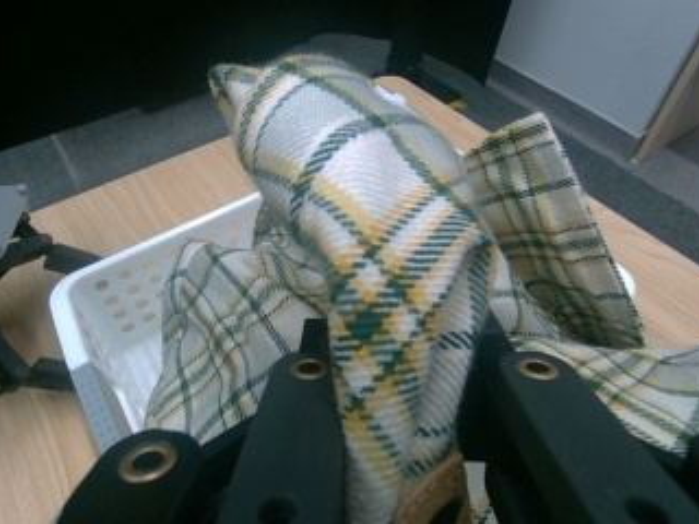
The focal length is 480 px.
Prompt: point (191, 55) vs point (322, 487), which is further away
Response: point (191, 55)

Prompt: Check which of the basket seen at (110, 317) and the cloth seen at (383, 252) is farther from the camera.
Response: the basket

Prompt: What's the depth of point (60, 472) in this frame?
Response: about 29.0 cm

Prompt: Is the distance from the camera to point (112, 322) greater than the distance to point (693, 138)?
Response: no

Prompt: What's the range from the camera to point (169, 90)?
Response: about 143.0 cm

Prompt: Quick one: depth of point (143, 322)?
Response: about 33.3 cm

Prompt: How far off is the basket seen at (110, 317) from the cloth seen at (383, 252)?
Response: about 29.6 cm

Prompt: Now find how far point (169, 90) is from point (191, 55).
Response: about 12.3 cm

